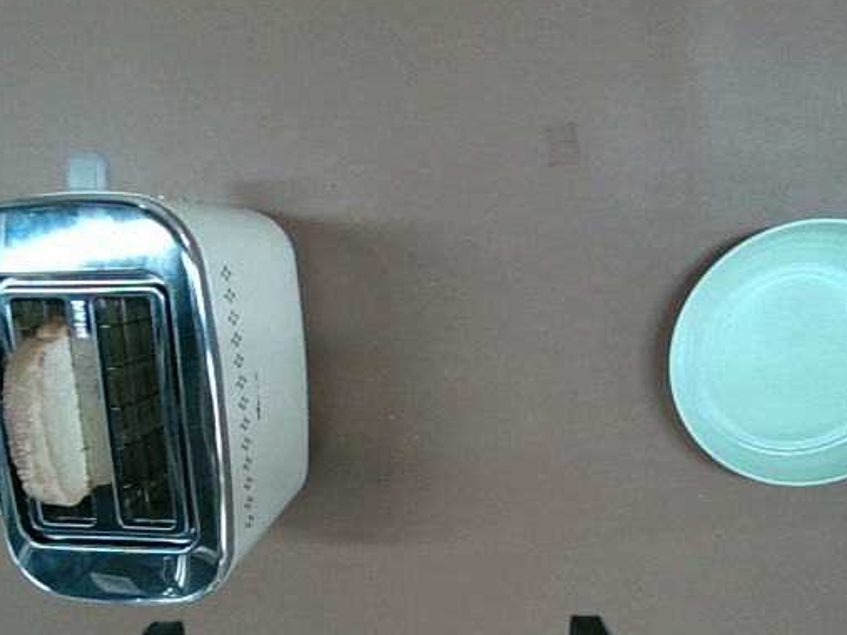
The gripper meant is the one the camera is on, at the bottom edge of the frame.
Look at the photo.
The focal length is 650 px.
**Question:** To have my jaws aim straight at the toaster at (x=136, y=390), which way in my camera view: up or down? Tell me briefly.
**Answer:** In the picture, up.

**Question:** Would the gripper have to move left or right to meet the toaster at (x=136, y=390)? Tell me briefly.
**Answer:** It's left for the toaster at (x=136, y=390).

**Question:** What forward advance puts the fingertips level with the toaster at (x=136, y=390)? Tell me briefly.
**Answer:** The toaster at (x=136, y=390) is 22.7 centimeters ahead.

